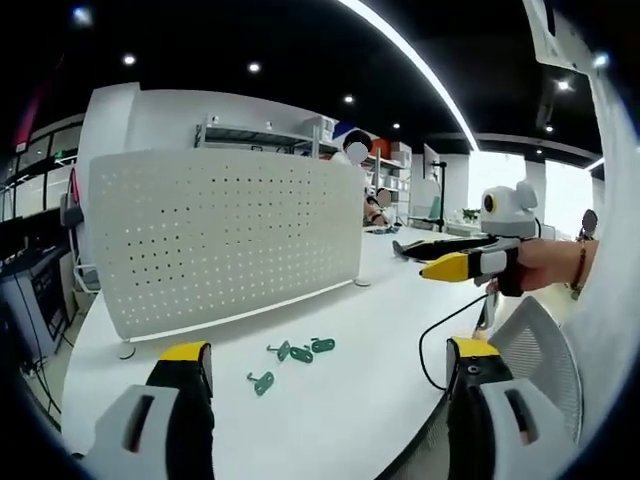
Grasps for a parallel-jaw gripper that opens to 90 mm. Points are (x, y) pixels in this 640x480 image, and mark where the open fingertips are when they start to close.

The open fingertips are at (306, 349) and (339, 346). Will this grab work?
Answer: Yes

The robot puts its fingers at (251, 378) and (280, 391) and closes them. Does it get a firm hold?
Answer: Yes

